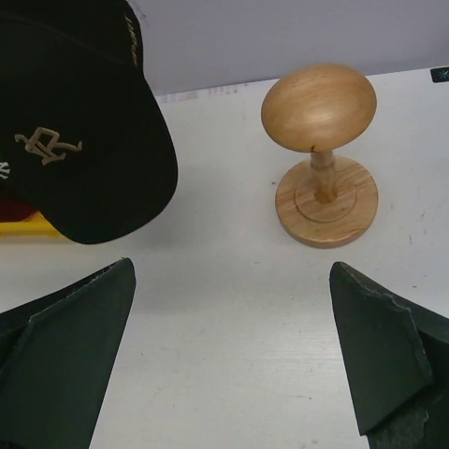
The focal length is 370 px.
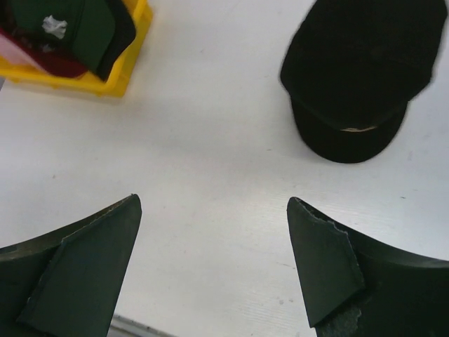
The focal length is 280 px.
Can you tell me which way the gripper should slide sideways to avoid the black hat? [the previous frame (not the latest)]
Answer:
Right.
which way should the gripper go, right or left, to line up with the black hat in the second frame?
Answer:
Right.
